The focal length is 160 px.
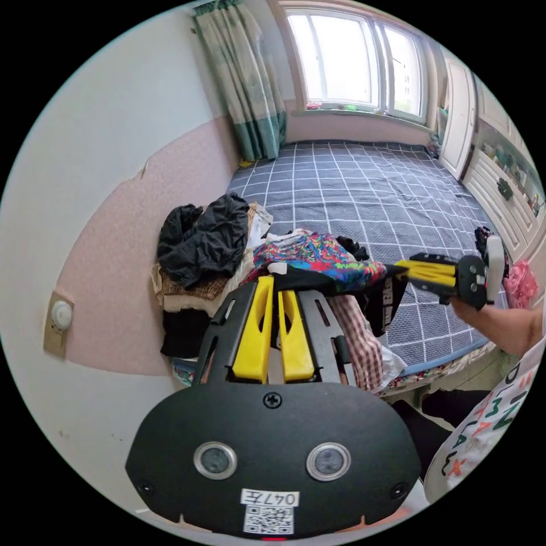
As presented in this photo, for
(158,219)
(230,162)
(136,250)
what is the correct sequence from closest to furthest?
1. (136,250)
2. (158,219)
3. (230,162)

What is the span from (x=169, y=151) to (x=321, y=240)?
0.89 metres

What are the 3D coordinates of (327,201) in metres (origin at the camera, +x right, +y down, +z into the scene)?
(0.312, -0.450, 0.863)

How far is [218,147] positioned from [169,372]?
5.172 ft

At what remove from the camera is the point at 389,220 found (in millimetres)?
719

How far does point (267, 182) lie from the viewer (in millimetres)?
1095

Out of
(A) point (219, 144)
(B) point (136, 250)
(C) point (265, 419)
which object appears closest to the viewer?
(C) point (265, 419)

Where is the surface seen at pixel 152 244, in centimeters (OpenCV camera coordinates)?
(-55.7, -14.4, 58.9)

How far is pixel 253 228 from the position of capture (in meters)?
0.73

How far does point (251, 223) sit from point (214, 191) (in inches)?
23.01

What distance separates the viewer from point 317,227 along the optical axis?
78.6 cm

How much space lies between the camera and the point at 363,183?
0.88m

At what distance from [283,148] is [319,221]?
118.6cm

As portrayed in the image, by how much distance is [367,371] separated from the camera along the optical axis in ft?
1.37

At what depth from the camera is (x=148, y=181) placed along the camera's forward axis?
1.665 ft

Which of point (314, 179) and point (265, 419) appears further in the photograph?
point (314, 179)

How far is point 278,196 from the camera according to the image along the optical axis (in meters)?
0.98

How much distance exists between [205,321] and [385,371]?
734mm

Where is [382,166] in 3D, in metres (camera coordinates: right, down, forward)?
(0.890, -0.907, 0.954)

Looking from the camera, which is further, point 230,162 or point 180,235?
point 230,162

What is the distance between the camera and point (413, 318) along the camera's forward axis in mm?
491

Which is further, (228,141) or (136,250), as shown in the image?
(228,141)

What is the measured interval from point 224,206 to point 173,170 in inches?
15.76
